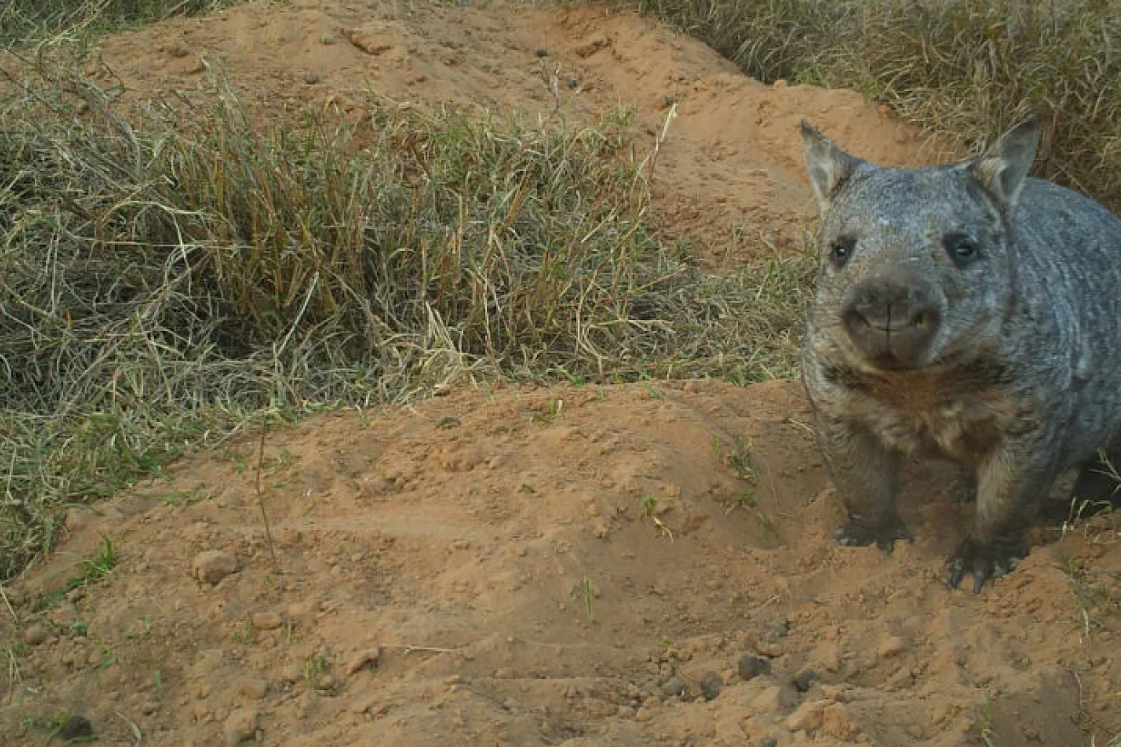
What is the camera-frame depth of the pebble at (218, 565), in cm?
375.4
